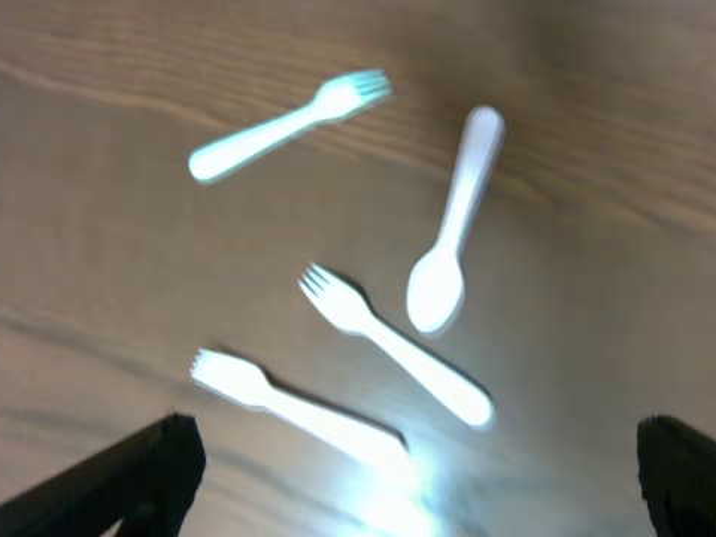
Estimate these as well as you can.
Prompt: What direction, left or right, puts the gripper in line with the white spoon at [436, 282]?
Response: The answer is right.

Prompt: Robot, is the fork at [354, 90] under 52 centimetres from your finger tips? True or false?
Response: True.

Prompt: I want to know how far the white spoon at [436, 282] is from the camera. Answer in cm.
Response: About 34.0 centimetres.

